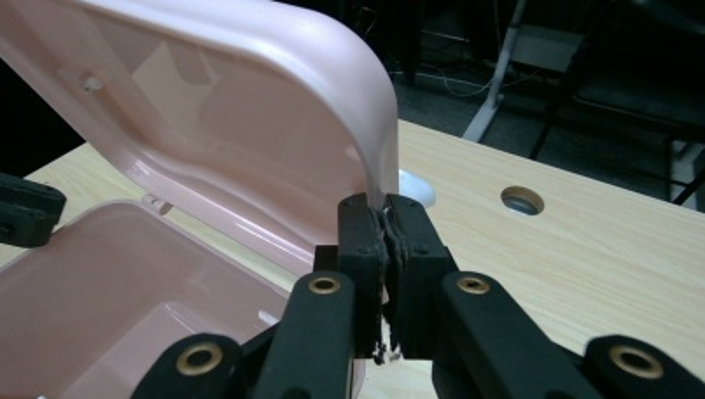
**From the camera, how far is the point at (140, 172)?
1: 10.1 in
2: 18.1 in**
1

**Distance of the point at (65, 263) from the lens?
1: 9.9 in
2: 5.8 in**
1

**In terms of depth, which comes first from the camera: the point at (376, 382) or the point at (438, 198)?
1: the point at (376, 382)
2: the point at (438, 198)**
1

